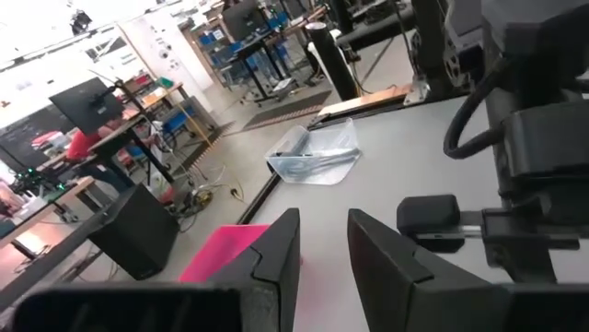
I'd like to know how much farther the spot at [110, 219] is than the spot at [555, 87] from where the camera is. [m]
The spot at [110, 219] is farther by 2.06 metres.
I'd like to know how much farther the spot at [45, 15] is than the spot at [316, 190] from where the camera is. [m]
The spot at [45, 15] is farther by 3.44 metres.
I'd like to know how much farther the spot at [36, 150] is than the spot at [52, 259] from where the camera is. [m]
The spot at [36, 150] is farther by 0.99 metres.
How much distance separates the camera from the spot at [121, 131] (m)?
Somewhere near 3.19 metres.
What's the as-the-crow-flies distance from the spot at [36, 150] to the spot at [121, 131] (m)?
The distance is about 1.09 metres.
